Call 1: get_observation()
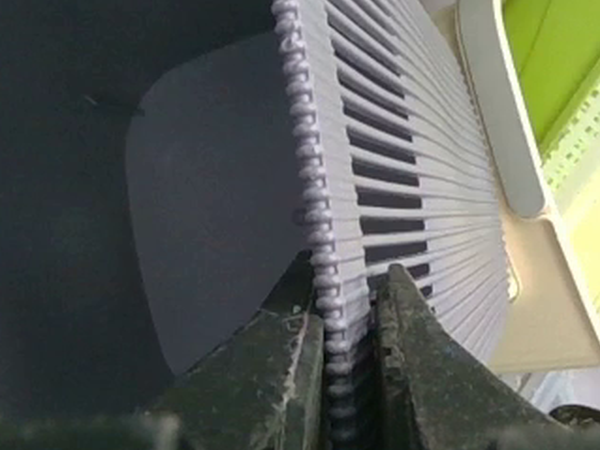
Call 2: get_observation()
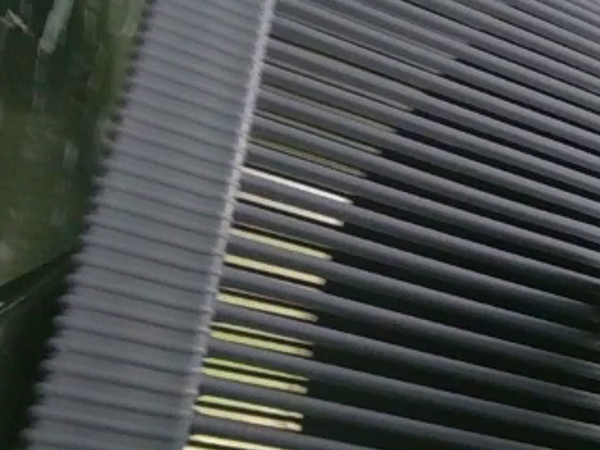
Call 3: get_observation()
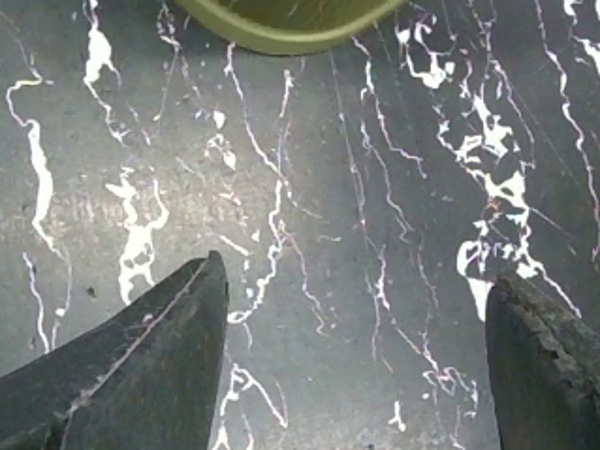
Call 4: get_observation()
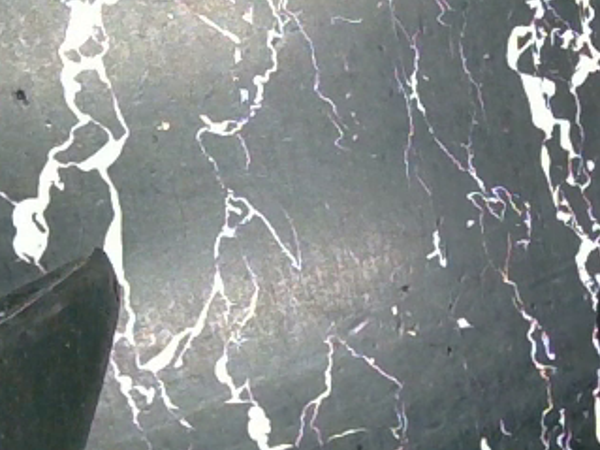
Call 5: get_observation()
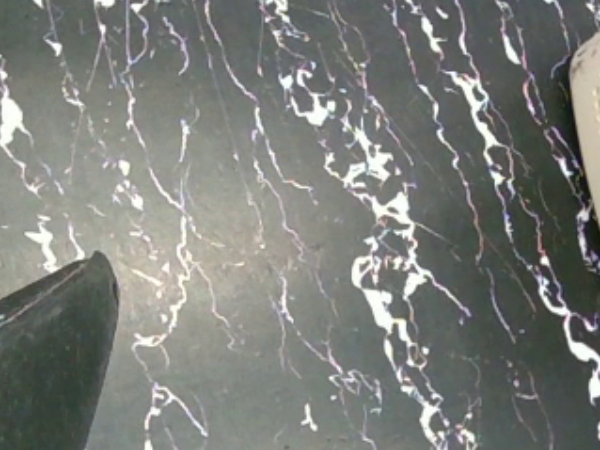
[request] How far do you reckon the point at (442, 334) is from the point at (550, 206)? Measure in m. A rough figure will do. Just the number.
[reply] 0.14
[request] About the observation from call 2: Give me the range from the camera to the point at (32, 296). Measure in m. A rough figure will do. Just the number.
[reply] 0.12
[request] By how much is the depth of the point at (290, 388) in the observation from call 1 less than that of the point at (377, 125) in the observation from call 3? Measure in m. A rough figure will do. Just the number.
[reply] 0.37
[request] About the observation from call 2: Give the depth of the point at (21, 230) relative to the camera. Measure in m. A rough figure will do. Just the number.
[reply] 0.24
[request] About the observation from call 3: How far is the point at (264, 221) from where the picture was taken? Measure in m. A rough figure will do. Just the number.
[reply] 0.43
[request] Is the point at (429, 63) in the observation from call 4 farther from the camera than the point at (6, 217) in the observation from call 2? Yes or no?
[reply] yes
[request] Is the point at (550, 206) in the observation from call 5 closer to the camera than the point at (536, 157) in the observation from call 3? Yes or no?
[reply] no
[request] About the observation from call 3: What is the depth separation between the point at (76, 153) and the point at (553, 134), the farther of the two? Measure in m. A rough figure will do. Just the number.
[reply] 0.09
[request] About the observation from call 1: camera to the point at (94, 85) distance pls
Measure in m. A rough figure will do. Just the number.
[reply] 0.36
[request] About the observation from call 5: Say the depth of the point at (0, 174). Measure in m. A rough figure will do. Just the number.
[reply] 0.46
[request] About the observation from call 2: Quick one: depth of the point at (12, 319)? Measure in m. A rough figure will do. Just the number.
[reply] 0.11
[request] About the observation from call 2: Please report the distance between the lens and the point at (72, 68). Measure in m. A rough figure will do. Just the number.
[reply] 0.26
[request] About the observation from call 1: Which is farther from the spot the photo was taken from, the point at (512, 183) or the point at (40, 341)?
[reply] point at (512, 183)
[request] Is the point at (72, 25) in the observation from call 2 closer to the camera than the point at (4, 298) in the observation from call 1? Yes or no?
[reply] yes
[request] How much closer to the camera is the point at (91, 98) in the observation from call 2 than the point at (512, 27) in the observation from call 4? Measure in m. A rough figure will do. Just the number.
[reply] 0.06
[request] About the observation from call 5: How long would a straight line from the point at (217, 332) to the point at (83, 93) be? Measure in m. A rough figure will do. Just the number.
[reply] 0.16
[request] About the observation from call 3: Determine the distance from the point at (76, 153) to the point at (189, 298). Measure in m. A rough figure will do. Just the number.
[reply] 0.30
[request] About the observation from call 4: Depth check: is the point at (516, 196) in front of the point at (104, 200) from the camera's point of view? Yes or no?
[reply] no
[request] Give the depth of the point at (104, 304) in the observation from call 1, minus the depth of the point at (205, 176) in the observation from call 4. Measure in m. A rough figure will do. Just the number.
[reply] 0.08
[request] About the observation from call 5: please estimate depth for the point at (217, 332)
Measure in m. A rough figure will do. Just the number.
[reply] 0.49
